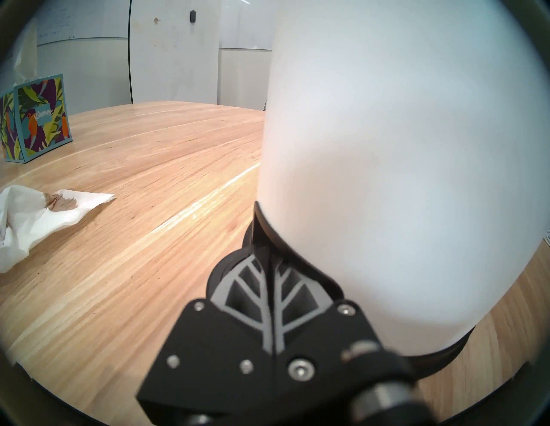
### Give me the range from the camera to point (93, 75). (in m) Roughly is fine.
1.4 m

### Give me the range from the camera to point (157, 18). (in m) Roughly is fine.
1.5 m

### Give me the range from the camera to point (169, 26). (in m) Roughly is fine.
1.6 m

### Give me the range from the camera to point (219, 25). (in m) Roughly is fine.
2.2 m

### Give me the range from the camera to point (183, 89). (in m) Roughly is fine.
2.1 m

### If you measured straight from point (219, 25) to point (107, 378) with a ruler, what would you get? (in m) Roughly is fine.
3.1 m

### How far apart are point (183, 89) and point (169, 26) in real space, point to point? (in m) Roughly is fine.
0.6 m

### How much is the distance from point (157, 18) to point (200, 315)? (in m) Roughly is fine.
2.5 m

